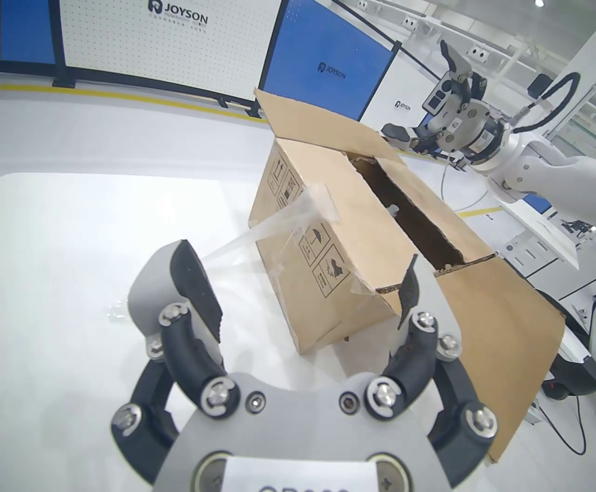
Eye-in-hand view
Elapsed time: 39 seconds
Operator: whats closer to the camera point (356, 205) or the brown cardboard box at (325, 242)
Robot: brown cardboard box at (325, 242)
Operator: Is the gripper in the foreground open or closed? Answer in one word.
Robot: Open
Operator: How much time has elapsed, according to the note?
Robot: 39 seconds
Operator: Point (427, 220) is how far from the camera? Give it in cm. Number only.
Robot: 33.0
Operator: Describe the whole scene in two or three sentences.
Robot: A two-fingered gripper reaches toward a brown cardboard box on a white surface, with clear tape trailing from the box's side. Another robotic arm is visible at the upper right. Behind them are white and blue panels with JOYSON branding in a bright indoor space.
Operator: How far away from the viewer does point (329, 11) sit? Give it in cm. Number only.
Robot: 184.2
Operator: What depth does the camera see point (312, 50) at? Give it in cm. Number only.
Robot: 206.0
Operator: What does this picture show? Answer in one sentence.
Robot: A robot gripper is positioned over a white surface in front of a cardboard box with open flaps and a strip of clear tape hanging from it.
